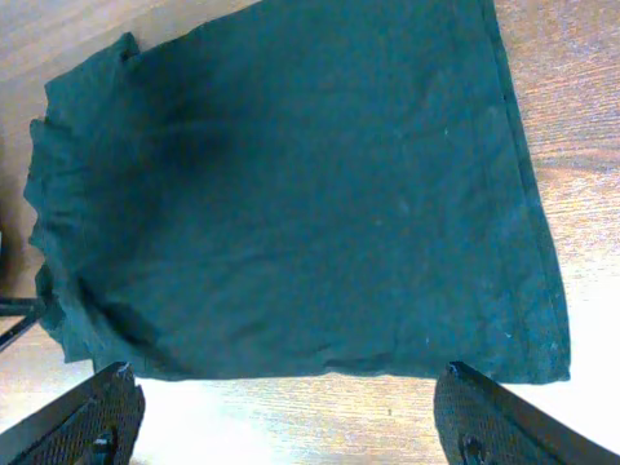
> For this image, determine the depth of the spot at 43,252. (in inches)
approximately 20 inches
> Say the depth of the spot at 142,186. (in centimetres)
approximately 46 centimetres
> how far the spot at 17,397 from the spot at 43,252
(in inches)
approximately 8 inches
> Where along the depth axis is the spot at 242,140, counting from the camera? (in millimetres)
approximately 416 millimetres
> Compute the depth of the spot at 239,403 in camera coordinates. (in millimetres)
approximately 406 millimetres
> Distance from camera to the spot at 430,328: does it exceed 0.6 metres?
no
